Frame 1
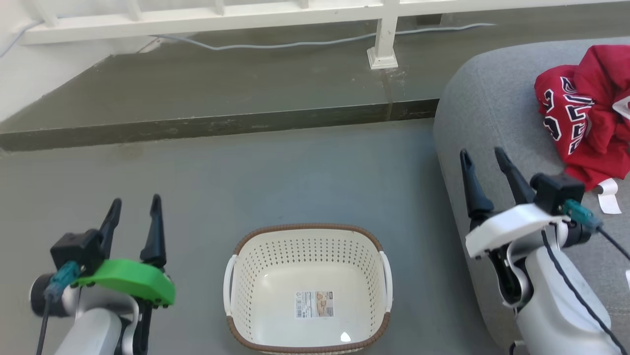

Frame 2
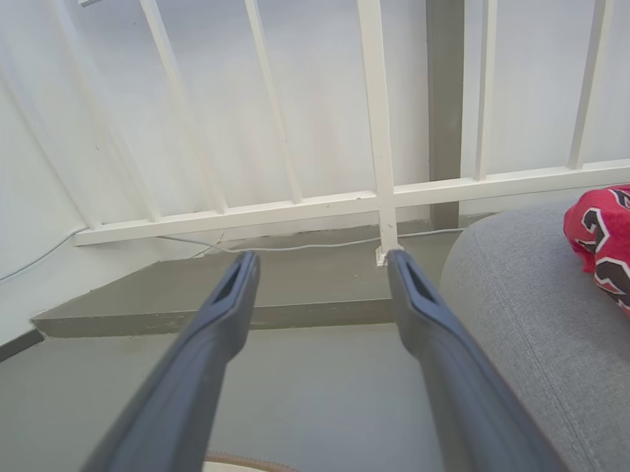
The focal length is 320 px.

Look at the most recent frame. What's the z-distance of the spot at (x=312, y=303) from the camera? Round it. 74 cm
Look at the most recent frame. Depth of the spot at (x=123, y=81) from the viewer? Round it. 77 cm
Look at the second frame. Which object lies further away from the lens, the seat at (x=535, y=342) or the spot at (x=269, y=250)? The spot at (x=269, y=250)
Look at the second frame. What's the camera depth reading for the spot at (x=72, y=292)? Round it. 94 cm
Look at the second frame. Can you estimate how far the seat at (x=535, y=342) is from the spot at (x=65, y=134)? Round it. 104 cm
